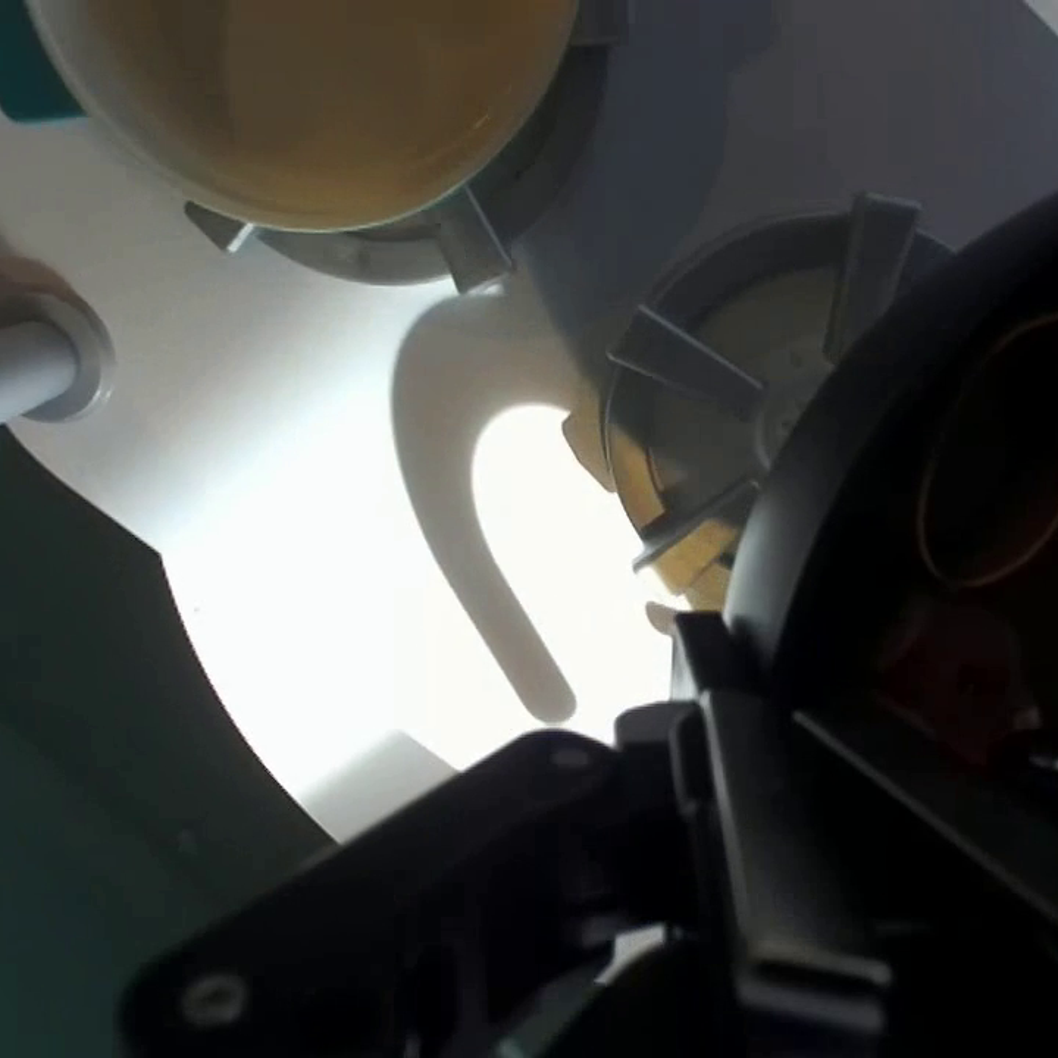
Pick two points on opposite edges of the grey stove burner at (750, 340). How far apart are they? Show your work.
Physical size ≈ 11.0 cm
Edges: (628, 514), (842, 212)
Size in the image = √((842 − 628)² + (514 − 212)²) = 370 px
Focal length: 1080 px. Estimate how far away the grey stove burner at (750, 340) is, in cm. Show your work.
Distance from the camera = focal length × physical size / size in the image = 1080 × 11.0 / 370 = 32.1 cm
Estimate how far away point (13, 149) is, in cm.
31.7
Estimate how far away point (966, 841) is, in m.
0.098
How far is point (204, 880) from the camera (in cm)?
131.0
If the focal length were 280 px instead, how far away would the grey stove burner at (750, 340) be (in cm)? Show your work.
Distance from the camera = focal length × physical size / size in the image = 280 × 11.0 / 370 = 8.3 cm
